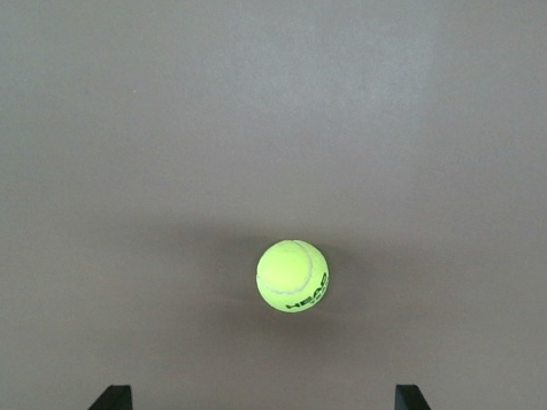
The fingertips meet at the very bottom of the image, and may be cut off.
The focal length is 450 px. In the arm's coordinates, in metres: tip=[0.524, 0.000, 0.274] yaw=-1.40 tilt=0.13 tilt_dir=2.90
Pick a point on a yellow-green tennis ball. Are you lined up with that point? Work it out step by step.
Yellow-green tennis ball: pixel (293, 268)
Going straight down, the gripper lands at: (296, 230)
Error right in the image ≈ -0.001 m
Error up in the image ≈ -0.023 m
Image right, in the arm's axes = (cos(yaw), sin(yaw)) = (cos(-1.40), sin(-1.40)) = (0.170, -0.985)
Image up, in the arm's axes = (-sin(yaw), cos(yaw)) = (0.985, 0.170)
Move = error right * image right + error up * image up = -0.001 * (0.170, -0.985) + (-0.023) * (0.985, 0.170) = (-0.023, -0.003) m
Target = tip + move = (0.524, 0.000) + (-0.023, -0.003) = (0.501, -0.003) m
Distance to move = sqrt((-0.023)^2 + (-0.003)^2) = 0.023 m
Lined up (within 0.02 m)? 0.023 >= 0.02, so no
